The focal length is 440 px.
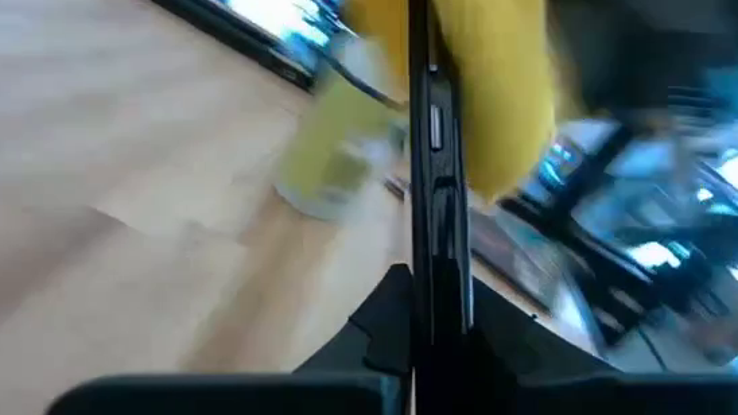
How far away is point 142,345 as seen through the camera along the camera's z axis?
7.97 inches

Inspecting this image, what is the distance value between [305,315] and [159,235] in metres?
0.098

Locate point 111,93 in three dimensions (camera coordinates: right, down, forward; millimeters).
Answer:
(-203, -90, 353)

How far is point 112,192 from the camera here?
270 millimetres

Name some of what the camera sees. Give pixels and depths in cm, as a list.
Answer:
- black smartphone [431, 170]: 8.5 cm

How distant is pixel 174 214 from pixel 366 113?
0.470 feet

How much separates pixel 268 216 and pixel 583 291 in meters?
0.518

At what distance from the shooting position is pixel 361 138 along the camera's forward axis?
31.8cm

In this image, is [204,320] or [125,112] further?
[125,112]

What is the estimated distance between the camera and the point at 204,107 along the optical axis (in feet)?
1.351

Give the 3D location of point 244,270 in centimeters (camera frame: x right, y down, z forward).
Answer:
(-7.7, 3.9, 27.4)

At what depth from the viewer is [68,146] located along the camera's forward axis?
0.925 ft

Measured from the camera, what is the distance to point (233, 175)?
349mm

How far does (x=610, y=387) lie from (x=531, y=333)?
0.032 m

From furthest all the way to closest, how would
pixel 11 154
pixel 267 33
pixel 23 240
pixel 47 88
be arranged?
pixel 267 33, pixel 47 88, pixel 11 154, pixel 23 240

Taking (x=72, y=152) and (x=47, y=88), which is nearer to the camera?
(x=72, y=152)

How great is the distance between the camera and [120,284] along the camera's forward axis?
0.222 m

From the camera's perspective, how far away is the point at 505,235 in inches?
19.99
